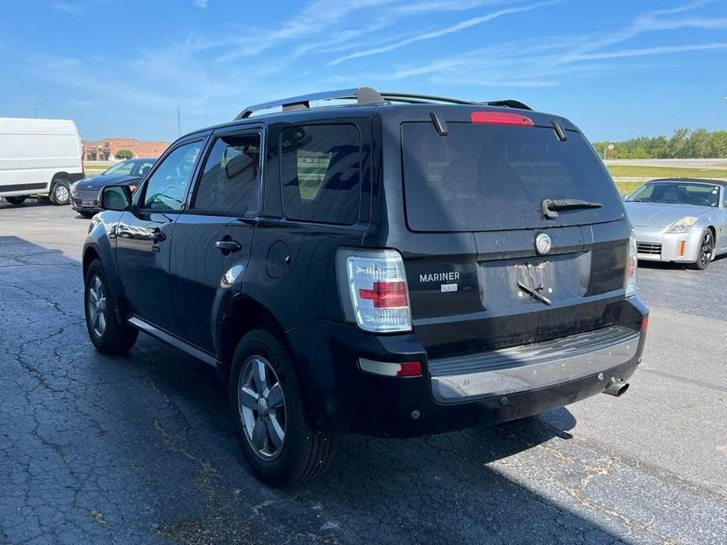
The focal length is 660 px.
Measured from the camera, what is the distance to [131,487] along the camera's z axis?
340 cm

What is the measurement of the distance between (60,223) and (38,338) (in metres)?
12.2

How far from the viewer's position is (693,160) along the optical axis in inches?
3012

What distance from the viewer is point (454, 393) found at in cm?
288

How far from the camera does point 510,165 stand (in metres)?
3.27

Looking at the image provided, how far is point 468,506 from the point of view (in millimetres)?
3238

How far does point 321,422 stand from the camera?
119 inches

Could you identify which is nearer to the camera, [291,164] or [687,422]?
[291,164]

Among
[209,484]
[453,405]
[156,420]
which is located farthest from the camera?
[156,420]

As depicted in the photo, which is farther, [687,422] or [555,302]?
[687,422]

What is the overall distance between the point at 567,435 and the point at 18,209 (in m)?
21.6

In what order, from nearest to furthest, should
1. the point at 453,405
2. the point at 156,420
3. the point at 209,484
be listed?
the point at 453,405, the point at 209,484, the point at 156,420

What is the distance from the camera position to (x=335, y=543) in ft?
9.59

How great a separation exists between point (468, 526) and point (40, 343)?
4523mm

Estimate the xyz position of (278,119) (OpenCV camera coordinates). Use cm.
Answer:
(-47, -84, 364)

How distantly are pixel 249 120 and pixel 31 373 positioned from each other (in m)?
2.83

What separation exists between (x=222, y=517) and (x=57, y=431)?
5.16 feet

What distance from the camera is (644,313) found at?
12.1ft

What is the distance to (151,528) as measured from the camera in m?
3.02

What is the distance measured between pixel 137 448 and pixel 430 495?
1.73 m

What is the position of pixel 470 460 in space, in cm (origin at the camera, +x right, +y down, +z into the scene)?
(61, 107, 375)

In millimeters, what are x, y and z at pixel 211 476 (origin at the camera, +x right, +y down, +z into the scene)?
(-811, 1091, 3537)

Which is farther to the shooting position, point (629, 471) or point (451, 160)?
point (629, 471)
